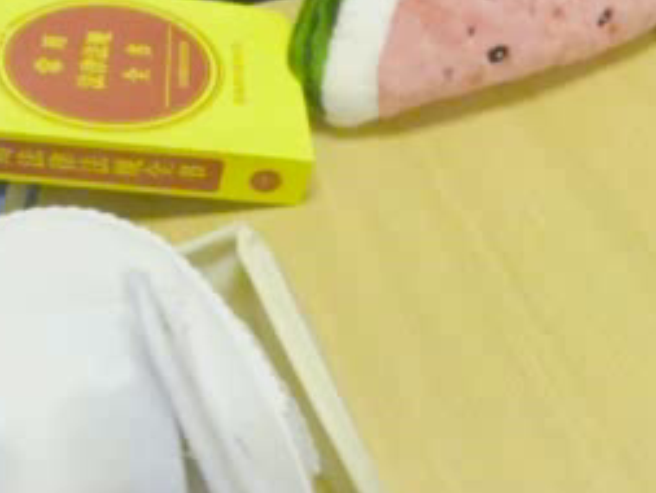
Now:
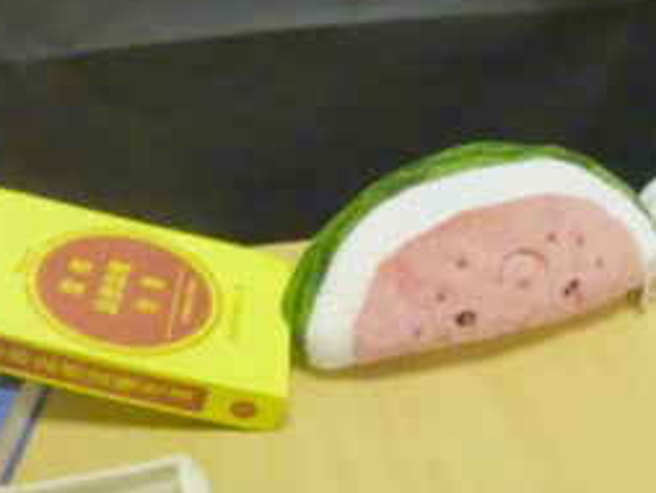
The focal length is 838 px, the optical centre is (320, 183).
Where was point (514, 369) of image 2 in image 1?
[552, 112]
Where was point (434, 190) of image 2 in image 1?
out of view
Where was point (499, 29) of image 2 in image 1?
out of view
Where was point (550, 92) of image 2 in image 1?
out of view
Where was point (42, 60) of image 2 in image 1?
out of view
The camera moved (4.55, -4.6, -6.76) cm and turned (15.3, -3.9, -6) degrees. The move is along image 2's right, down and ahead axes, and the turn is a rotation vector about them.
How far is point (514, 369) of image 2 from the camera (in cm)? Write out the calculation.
Same point in image 1: (552, 112)
Lens distortion: too large to triangulate
Estimated depth ≈ 59.8 cm
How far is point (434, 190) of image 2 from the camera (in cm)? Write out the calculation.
Same point in image 1: out of view, so can't triangulate
Estimated depth ≈ 58.2 cm
